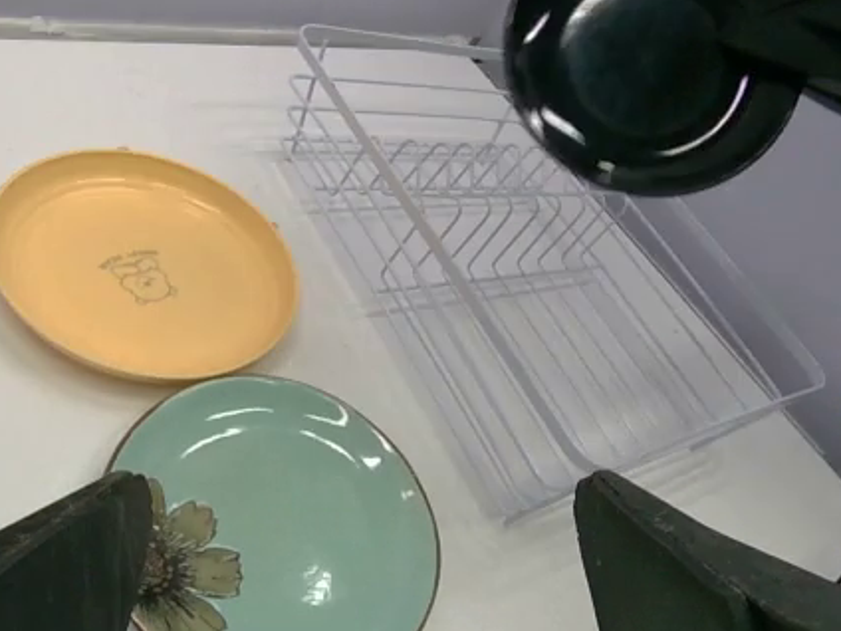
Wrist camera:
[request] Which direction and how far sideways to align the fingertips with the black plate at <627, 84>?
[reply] For the black plate at <627, 84>: 124 mm right.
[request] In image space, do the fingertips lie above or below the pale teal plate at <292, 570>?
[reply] The fingertips appear above the pale teal plate at <292, 570> in the picture.
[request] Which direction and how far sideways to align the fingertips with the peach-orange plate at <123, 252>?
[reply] For the peach-orange plate at <123, 252>: 173 mm left.
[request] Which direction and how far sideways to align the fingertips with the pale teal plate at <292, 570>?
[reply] For the pale teal plate at <292, 570>: 51 mm left.
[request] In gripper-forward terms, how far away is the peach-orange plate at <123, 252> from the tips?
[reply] Around 318 mm to go.
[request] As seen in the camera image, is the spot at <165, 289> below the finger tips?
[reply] No.
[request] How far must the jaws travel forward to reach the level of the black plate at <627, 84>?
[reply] Roughly 280 mm.
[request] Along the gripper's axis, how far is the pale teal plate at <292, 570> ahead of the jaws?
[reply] Looks like 118 mm.
